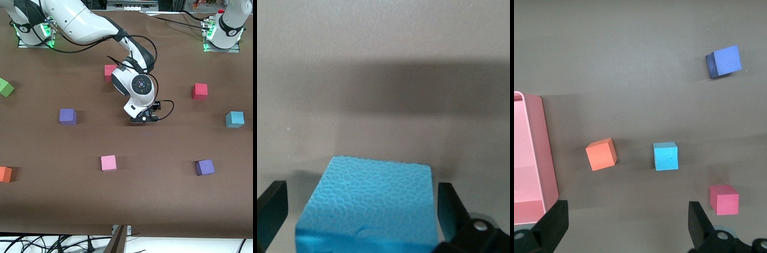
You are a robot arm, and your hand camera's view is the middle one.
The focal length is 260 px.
Fingertips to the blue block at 370,204, what's the distance?
A) 4.3 cm
B) 7.4 cm
C) 1.4 cm
D) 2.5 cm
Answer: A
